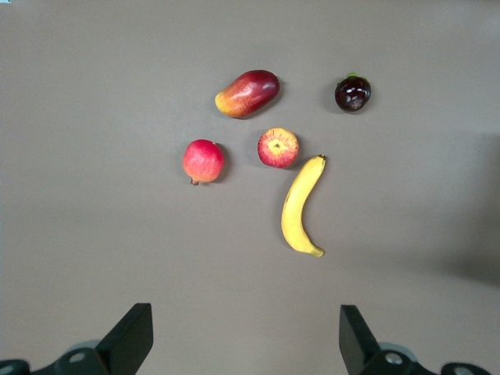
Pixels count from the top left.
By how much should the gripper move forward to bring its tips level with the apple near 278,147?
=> Something like 40.3 centimetres.
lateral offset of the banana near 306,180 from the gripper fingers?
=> My estimate is 8.3 centimetres to the right.
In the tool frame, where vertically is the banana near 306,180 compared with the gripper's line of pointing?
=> 6.2 centimetres up relative to the gripper axis.
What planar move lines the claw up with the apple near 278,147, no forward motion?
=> That's 3.1 centimetres to the right and 12.0 centimetres up.
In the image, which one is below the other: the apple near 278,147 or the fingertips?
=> The fingertips appear below the apple near 278,147 in the image.
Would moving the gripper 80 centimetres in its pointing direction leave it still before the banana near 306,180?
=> no
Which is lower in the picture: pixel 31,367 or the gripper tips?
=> Pixel 31,367 is lower in the picture.
